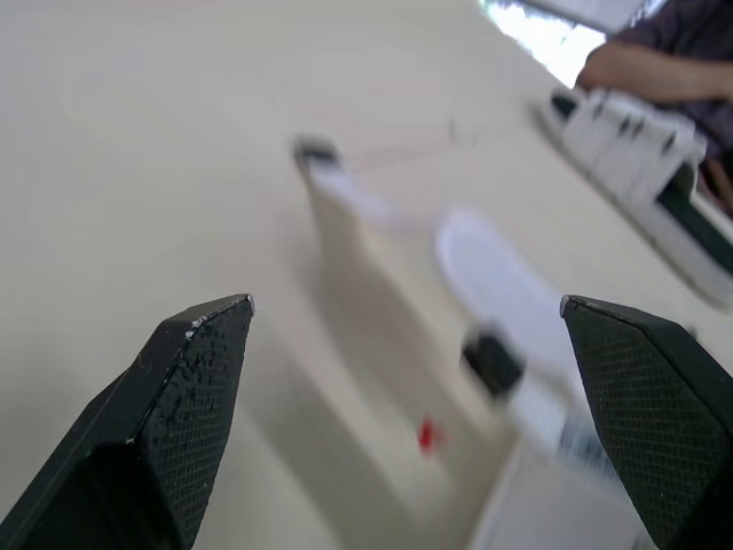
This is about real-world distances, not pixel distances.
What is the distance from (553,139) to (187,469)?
46.8cm

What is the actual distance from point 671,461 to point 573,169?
41.7 cm

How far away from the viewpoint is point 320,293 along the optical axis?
205mm

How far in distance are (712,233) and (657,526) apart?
41.7cm

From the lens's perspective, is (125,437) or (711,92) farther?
(711,92)

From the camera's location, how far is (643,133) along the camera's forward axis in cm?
38.7

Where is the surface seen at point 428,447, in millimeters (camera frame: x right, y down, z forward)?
(24, 67, 175)

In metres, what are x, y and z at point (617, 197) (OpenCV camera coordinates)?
(0.225, -0.070, 0.402)

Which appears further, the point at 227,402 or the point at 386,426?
the point at 386,426

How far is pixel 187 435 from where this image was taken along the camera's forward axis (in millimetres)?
67

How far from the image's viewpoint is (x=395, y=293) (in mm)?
223

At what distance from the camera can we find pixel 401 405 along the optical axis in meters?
0.183

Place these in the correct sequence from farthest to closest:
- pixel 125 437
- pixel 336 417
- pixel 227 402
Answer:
pixel 336 417 > pixel 227 402 > pixel 125 437

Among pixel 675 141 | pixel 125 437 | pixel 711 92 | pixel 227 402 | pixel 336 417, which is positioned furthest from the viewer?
pixel 711 92

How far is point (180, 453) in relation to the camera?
0.065 m

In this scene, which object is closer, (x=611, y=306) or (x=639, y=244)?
(x=611, y=306)

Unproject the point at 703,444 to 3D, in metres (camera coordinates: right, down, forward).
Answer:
(0.045, 0.023, 0.060)

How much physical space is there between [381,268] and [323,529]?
12.5 centimetres

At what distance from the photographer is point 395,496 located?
0.158 metres

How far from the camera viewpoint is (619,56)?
88.1 cm

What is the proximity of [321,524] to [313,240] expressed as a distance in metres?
0.128

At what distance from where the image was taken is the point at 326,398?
0.173 m
